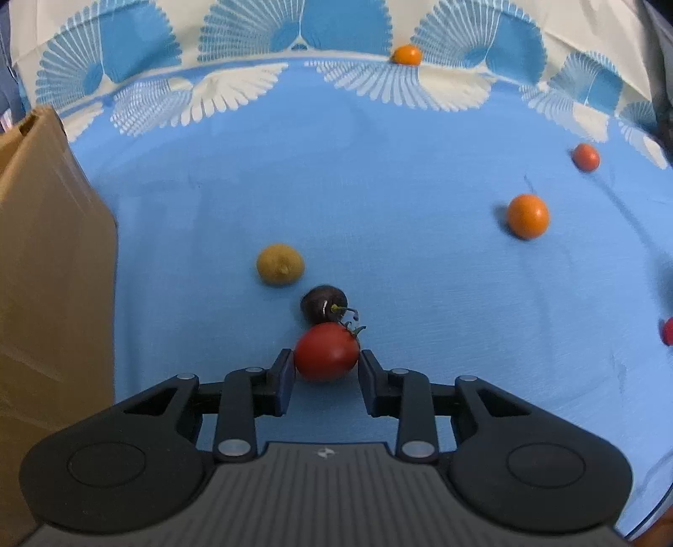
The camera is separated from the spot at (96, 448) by 5 cm.
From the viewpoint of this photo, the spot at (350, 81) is 32 cm away.
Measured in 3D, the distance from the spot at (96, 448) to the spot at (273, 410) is 6 cm.
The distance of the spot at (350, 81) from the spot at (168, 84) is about 25 cm.
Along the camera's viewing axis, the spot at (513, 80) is 37 cm out.
